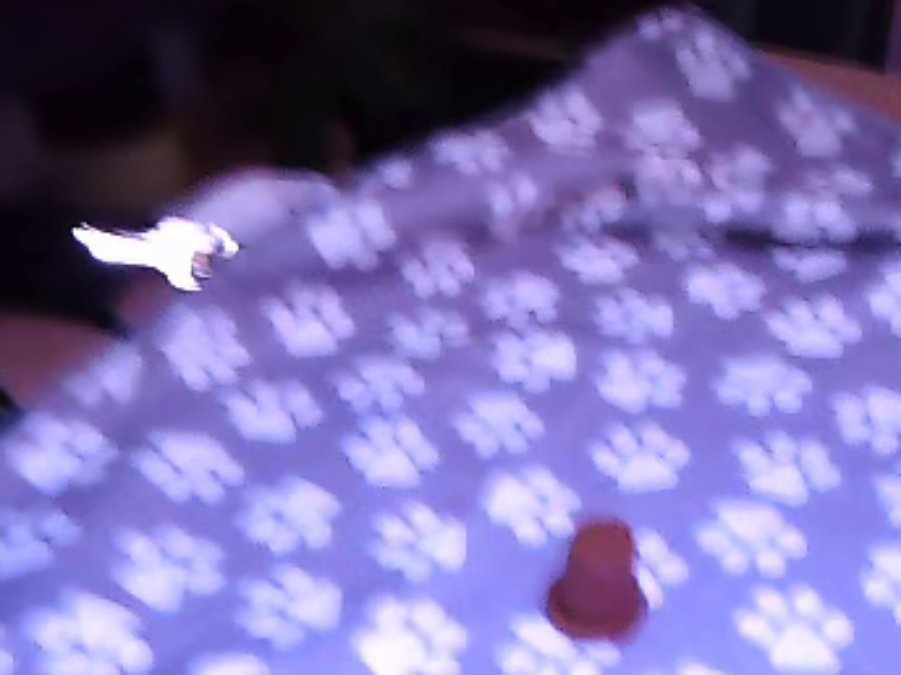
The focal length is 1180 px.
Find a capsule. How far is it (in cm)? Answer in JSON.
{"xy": [595, 574], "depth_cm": 34.1}
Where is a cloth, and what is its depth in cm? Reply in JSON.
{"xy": [281, 503], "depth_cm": 40.9}
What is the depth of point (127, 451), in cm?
42.4
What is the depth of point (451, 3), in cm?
58.7
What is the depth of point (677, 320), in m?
0.474
